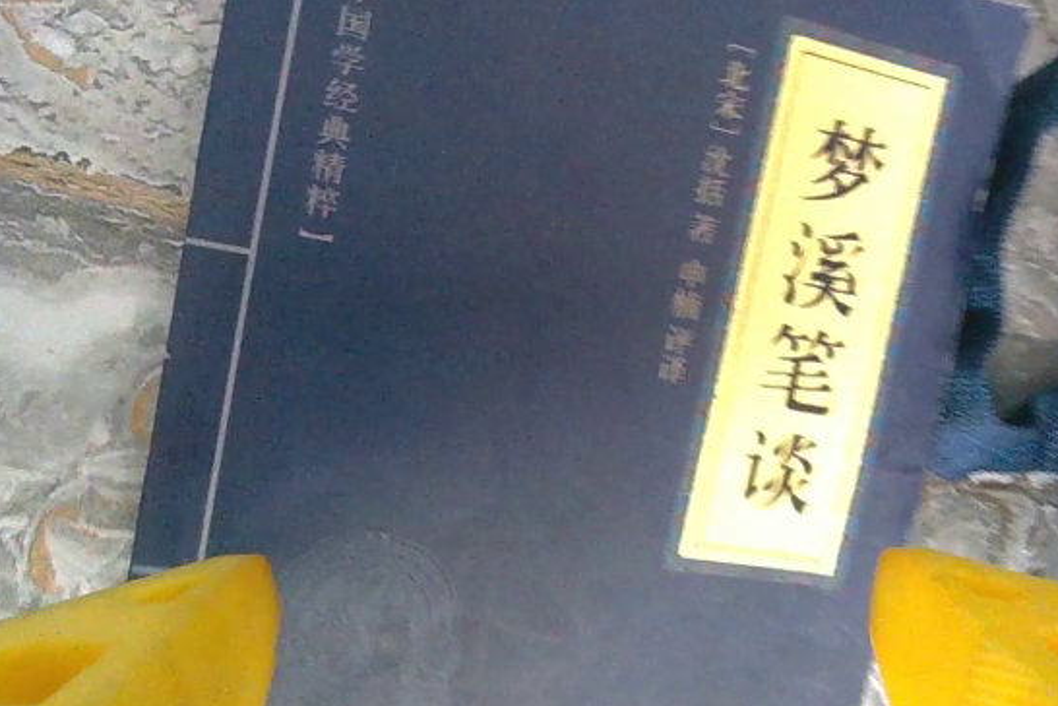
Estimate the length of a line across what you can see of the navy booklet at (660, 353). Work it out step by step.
Real size ~ 13.0 cm
Opposite edges: (181, 270), (938, 401)
Size in the image = sqrt((938 - 181)**2 + (401 - 270)**2) = 768 px
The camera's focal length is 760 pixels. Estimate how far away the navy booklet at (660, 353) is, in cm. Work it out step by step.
Depth = focal length * real size / size in the image = 760 * 13.0 / 768 = 12.9 cm
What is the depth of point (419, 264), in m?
0.12
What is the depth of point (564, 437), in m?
0.13
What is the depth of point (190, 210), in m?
0.11
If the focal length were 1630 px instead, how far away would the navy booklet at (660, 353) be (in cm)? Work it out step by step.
Depth = focal length * real size / size in the image = 1630 * 13.0 / 768 = 27.6 cm
